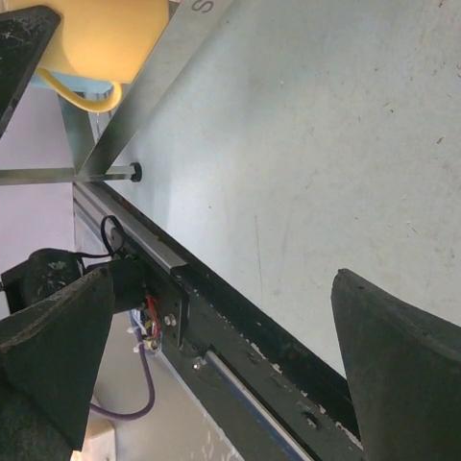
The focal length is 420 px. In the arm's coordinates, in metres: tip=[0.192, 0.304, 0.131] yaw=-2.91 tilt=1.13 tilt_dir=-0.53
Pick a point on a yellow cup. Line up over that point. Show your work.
Yellow cup: at (108, 33)
Where the gripper would land: (417, 235)
Gap right in the image: about -0.155 m
Gap up in the image: about 0.114 m
Image right, in the arm's axes = (cos(yaw), sin(yaw)) = (cos(-2.91), sin(-2.91)) = (-0.973, -0.230)
Image up, in the arm's axes = (-sin(yaw), cos(yaw)) = (0.230, -0.973)
Move = gap right * image right + gap up * image up = -0.155 * (-0.973, -0.230) + 0.114 * (0.230, -0.973) = (0.177, -0.075) m
Target = tip + move = (0.192, 0.304) + (0.177, -0.075) = (0.369, 0.229) m
Distance to move = sqrt(0.177^2 + (-0.075)^2) = 0.192 m
Lined up to begin with (within 0.02 m)? 0.192 >= 0.02, so no
